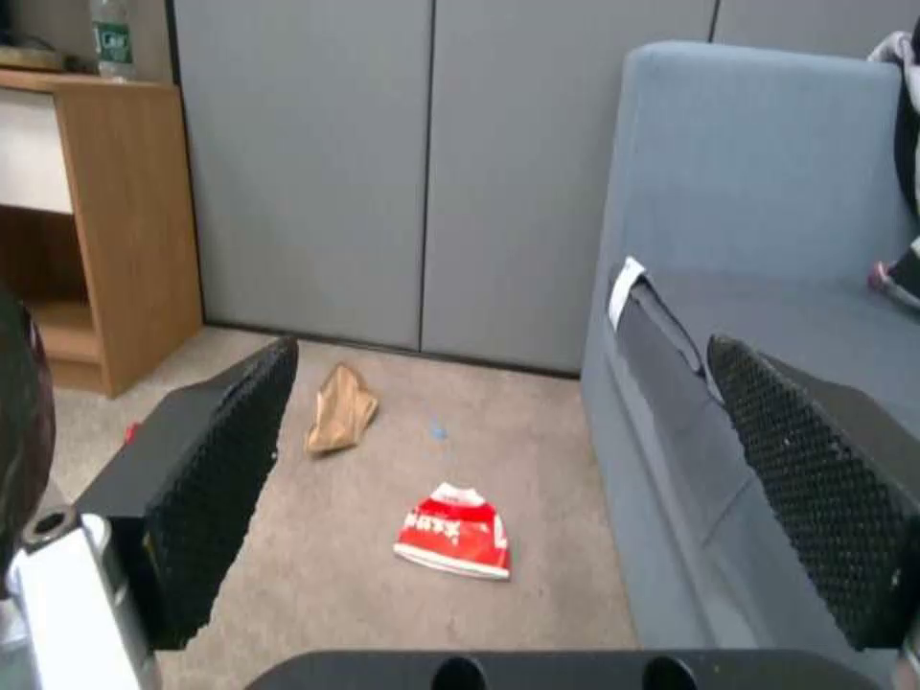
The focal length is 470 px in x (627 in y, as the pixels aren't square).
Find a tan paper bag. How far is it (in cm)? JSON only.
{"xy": [341, 408], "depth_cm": 94.1}
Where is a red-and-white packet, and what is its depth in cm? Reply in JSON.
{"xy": [453, 530], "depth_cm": 71.6}
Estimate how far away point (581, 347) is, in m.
1.196
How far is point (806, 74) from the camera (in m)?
0.839
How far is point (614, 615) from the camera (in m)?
0.652
